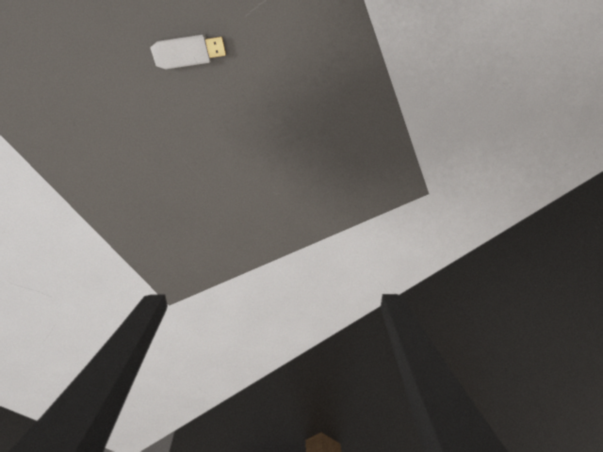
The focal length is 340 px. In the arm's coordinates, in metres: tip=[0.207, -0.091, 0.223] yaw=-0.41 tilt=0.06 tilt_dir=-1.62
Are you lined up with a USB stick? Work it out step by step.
USB stick: pixel (187, 51)
Where the gripper would land: (281, 129)
Gap right in the picture ≈ -0.065 m
Gap up in the picture ≈ 0.058 m
Picture right, in the arm's axes = (cos(yaw), sin(yaw)) = (cos(-0.41), sin(-0.41)) = (0.917, -0.399)
Picture up, in the arm's axes = (-sin(yaw), cos(yaw)) = (0.399, 0.917)
Move = gap right × picture right + gap up × picture up = -0.065 × (0.917, -0.399) + 0.058 × (0.399, 0.917) = (-0.036, 0.079) m
Target = tip + move = (0.207, -0.091) + (-0.036, 0.079) = (0.171, -0.012) m
Length of the move = √((-0.036)² + 0.079²) = 0.087 m
Lined up (within 0.02 m)? 0.087 ≥ 0.02, so no
